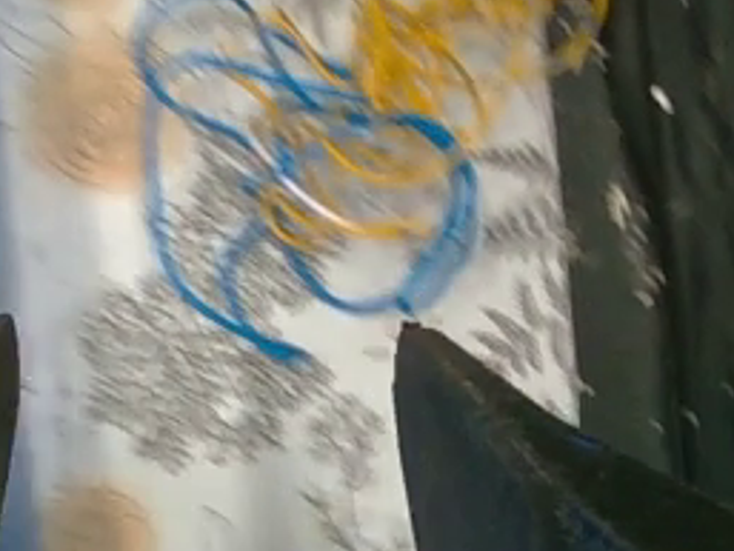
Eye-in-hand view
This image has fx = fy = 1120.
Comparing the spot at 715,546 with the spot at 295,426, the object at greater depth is the spot at 295,426.
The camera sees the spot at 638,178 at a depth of 28.1 centimetres.
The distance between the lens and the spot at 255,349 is 27.0 centimetres.
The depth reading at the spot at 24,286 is 26.9 centimetres.
